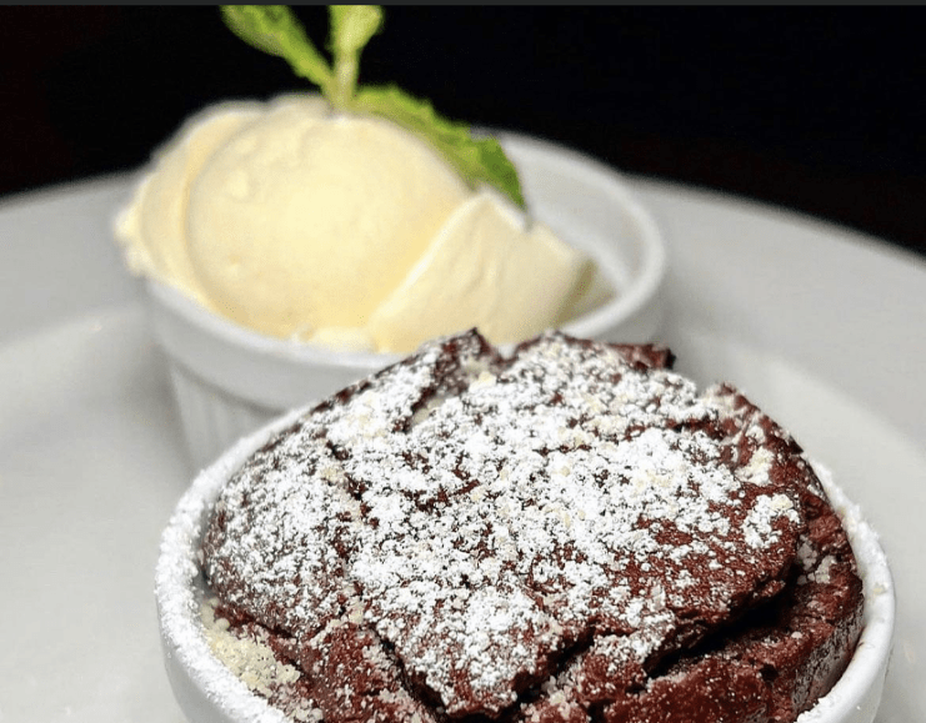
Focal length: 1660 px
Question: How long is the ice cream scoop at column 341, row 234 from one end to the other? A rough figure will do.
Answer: 0.08 m

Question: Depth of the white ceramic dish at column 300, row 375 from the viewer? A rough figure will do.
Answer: 0.26 m

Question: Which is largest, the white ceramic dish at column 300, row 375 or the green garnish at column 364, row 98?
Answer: the white ceramic dish

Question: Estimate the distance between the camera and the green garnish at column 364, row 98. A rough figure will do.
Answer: 0.29 m

